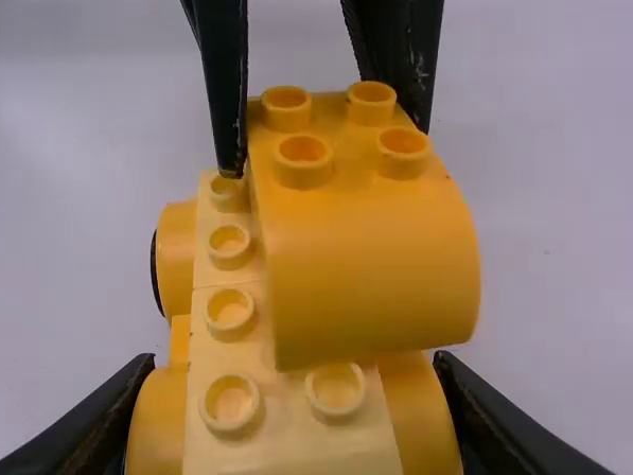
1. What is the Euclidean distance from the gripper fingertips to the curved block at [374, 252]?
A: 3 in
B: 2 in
B
